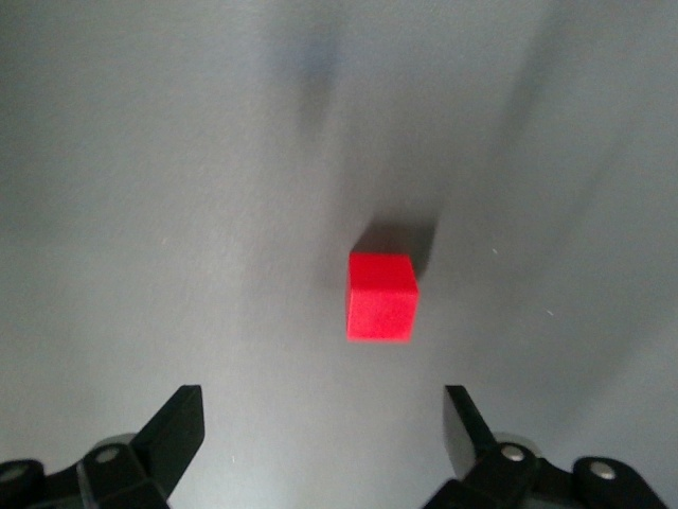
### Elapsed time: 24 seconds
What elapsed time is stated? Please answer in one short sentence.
The stated elapsed time is 24 seconds.

### Work out how far the spot at pixel (349, 179) is from the camera's viewpoint.
21.2 cm

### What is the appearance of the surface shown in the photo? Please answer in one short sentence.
The surface is plain and grey, with soft shadows across it.

### what is distance of the spot at pixel (58, 466) to the camera
35.6 cm

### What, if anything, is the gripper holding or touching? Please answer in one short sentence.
The gripper is not holding or touching anything.

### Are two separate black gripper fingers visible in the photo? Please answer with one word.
Yes

